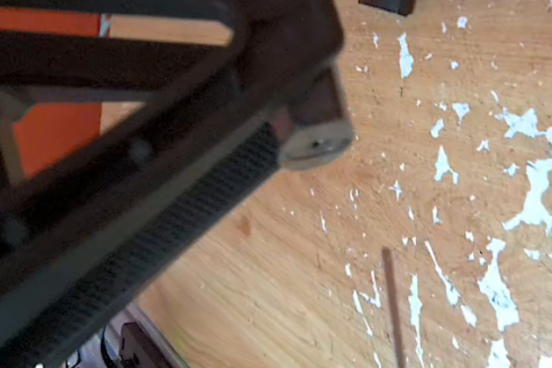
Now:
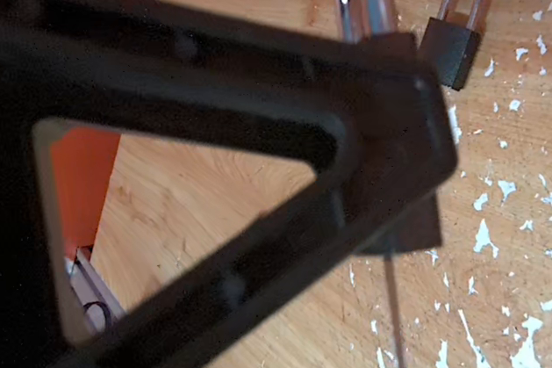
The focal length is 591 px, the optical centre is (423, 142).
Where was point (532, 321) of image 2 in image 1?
[495, 243]
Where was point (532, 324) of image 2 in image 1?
[495, 246]
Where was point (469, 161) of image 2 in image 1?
[422, 88]
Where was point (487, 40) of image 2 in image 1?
out of view
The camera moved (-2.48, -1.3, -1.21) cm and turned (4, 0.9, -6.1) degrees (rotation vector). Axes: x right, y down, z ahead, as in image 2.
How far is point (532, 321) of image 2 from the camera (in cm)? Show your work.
In image 1: (495, 243)
Lens distortion: small, but non-square pixels can throw off triangulation
Estimated depth ≈ 24.3 cm
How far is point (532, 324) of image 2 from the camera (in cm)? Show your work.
In image 1: (495, 246)
Lens distortion: small, but non-square pixels can throw off triangulation
Estimated depth ≈ 24.2 cm
